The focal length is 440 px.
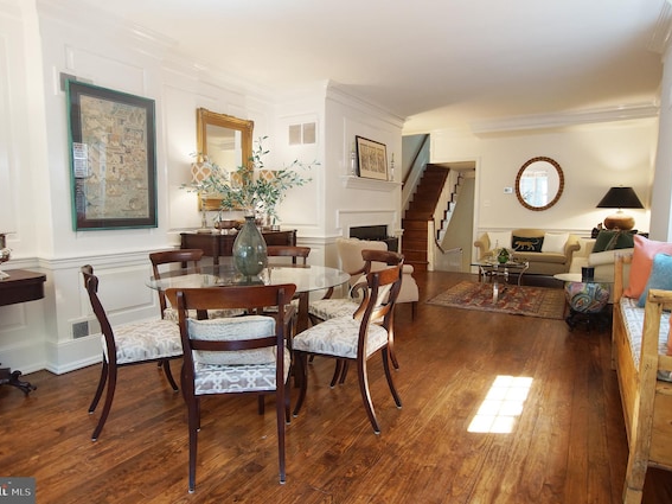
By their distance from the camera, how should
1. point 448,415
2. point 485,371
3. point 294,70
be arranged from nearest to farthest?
1. point 448,415
2. point 485,371
3. point 294,70

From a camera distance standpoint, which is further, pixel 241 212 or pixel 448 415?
pixel 241 212

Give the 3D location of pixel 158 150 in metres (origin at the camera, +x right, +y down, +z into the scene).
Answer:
(-1.50, -0.86, 3.69)

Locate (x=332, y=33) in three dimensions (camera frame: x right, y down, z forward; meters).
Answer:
(-0.03, -1.77, 3.55)

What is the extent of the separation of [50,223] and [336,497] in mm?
2638

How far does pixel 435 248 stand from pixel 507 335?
4633mm

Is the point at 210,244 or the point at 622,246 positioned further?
the point at 622,246

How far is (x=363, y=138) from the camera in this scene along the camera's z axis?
5745mm

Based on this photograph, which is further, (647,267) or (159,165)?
(159,165)

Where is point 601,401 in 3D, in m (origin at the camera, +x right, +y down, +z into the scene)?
(1.61, 0.91, 2.67)

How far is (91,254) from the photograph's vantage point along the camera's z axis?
3.25 metres

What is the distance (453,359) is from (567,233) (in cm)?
511

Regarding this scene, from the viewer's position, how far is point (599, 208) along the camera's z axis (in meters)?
6.90

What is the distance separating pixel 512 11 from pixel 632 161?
5071 millimetres

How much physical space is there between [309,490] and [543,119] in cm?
687

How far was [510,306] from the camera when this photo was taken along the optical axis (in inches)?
202

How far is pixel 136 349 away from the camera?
7.46 ft

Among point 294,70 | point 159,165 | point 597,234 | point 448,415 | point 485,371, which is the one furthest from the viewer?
point 597,234

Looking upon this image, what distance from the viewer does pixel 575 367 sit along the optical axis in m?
3.25

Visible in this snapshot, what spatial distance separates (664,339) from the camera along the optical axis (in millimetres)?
2050

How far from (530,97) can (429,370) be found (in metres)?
4.29

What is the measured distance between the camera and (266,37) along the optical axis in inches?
143

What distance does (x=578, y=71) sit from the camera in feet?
15.2
